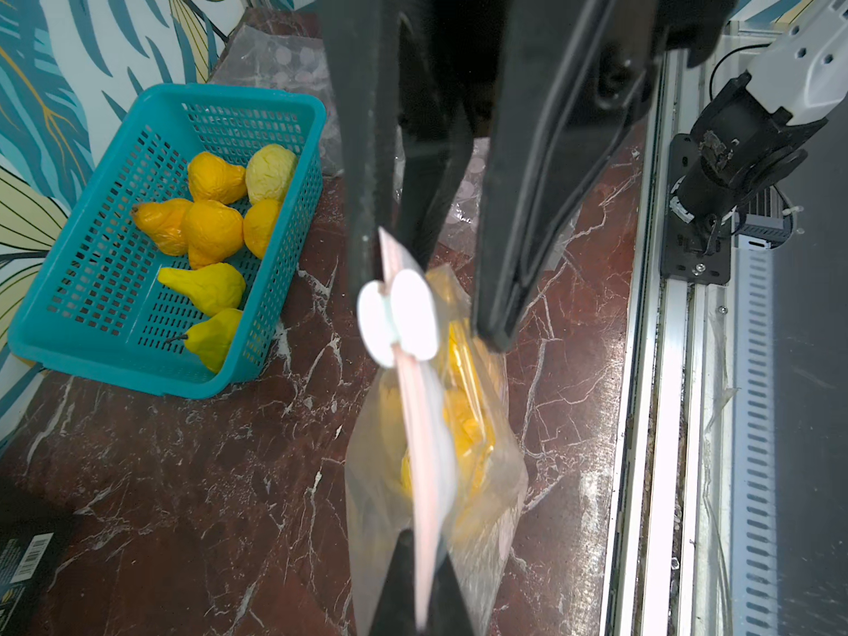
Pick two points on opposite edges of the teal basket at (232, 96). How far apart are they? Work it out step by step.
Physical size ≈ 36.4 cm
Edge pixels: (123, 387), (223, 86)
Size in the image = sqrt((223 - 123)^2 + (387 - 86)^2) = 317 px
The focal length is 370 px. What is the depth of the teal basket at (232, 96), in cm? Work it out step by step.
Distance = focal length * physical size / size in the image = 370 * 36.4 / 317 = 42.5 cm
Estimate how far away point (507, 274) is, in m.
0.068
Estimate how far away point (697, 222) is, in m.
0.445
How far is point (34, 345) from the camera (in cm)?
38.8
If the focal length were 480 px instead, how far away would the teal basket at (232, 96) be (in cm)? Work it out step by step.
Distance = focal length * physical size / size in the image = 480 * 36.4 / 317 = 55.1 cm
